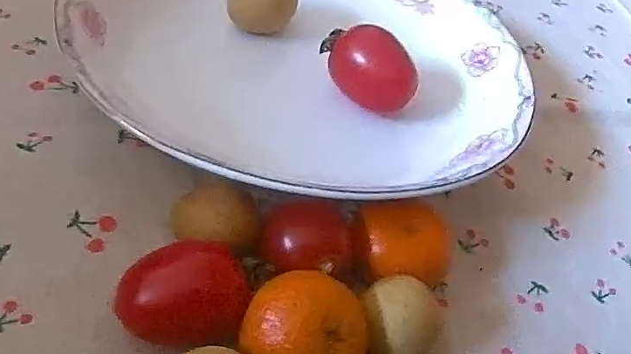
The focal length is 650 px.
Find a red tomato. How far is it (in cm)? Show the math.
Pixel: (188, 290)
Endpoints: (115, 293), (250, 293)
Span in the image = 250 - 115 = 135 px
Actual span ≈ 3.6 cm
Distance = focal length × actual span / span in the image = 650 × 3.6 / 135 = 17.3 cm
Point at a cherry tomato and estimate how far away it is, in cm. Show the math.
Pixel: (304, 235)
Endpoints: (263, 232), (351, 241)
Span in the image = √((351 - 263)² + (241 - 232)²) = 88 px
Actual span ≈ 2.6 cm
Distance = focal length × actual span / span in the image = 650 × 2.6 / 88 = 19.2 cm
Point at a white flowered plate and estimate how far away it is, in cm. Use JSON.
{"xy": [256, 110], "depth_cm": 23.7}
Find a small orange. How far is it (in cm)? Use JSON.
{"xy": [304, 330], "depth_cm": 16.3}
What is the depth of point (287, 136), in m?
0.232
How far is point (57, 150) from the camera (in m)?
0.218
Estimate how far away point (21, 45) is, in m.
0.250
